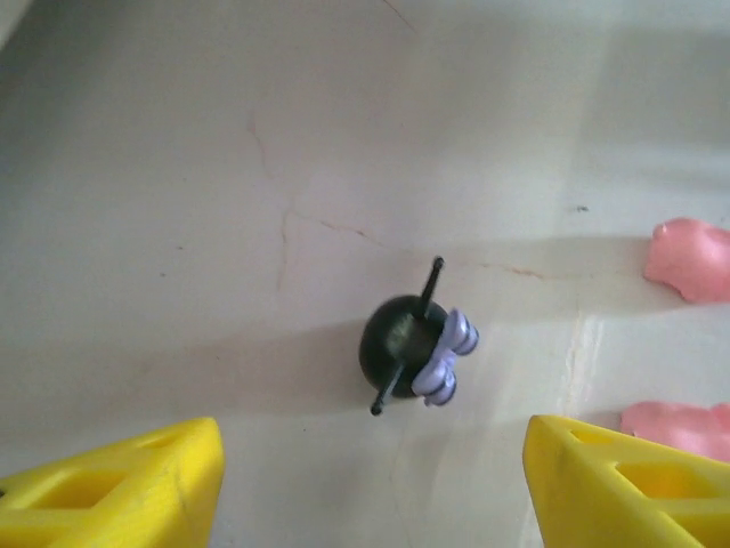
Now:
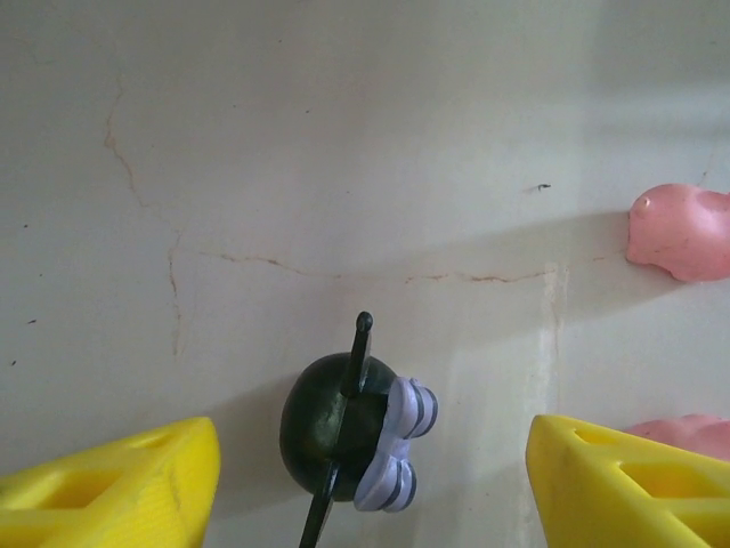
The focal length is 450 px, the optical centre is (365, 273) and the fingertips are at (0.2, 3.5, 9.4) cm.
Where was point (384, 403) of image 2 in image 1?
[440, 327]
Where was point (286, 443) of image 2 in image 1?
[364, 349]
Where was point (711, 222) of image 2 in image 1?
[715, 251]
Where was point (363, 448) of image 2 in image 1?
[422, 353]
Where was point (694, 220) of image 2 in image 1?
[700, 247]
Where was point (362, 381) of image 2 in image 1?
[427, 311]
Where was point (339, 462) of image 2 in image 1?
[404, 361]
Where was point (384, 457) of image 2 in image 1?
[437, 360]
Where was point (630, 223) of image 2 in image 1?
[650, 246]
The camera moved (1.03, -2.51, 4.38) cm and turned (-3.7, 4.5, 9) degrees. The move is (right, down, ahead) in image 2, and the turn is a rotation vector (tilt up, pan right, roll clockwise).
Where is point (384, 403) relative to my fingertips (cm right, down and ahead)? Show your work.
Match in image 1: (440, 327)
Lens distortion: small
Corrected for the turn = (440, 327) rotated by (3.7, -4.5, -9) degrees = (409, 288)
Shift in y = 288 - 403 = -115 px
Pixels from centre = 288 - 273 = 15 px
Depth = (focal length * move down - pixels from centre * move ahead) / shift = (450 * (-2.51) - 15 * 4.38) / (-115) = (-1129.5 - 65.7) / (-115) = -1195.2 / (-115) = 10.4 cm
Right of the camera = (x - centre x) * depth / focal length = (384 - 365) * 10.4 / 450 = 0.4 cm
Down from the camera = (y - centre y) * depth / focal length = (403 - 273) * 10.4 / 450 = 3.0 cm
Offset = (right, down, depth) - fingertips = (0.4, 3.0, 10.4) - (0.2, 3.5, 9.4) = (0.2, -0.5, 1.0) cm
Between the fingers? maybe
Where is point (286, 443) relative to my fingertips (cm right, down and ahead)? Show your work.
Match in image 1: (364, 349)
Lens distortion: small
Corrected for the turn = (364, 349) rotated by (3.7, -4.5, -9) degrees = (338, 322)
Shift in y = 322 - 443 = -121 px
Pixels from centre = 322 - 273 = 49 px
Depth = (focal length * move down - pixels from centre * move ahead) / shift = (450 * (-2.51) - 49 * 4.38) / (-121) = (-1129.5 - 214.62) / (-121) = -1344.12 / (-121) = 11.1 cm
Right of the camera = (x - centre x) * depth / focal length = (286 - 365) * 11.1 / 450 = -1.9 cm
Down from the camera = (y - centre y) * depth / focal length = (443 - 273) * 11.1 / 450 = 4.2 cm
Offset = (right, down, depth) - fingertips = (-1.9, 4.2, 11.1) - (0.2, 3.5, 9.4) = (-2.1, 0.7, 1.7) cm
Between the fingers? maybe
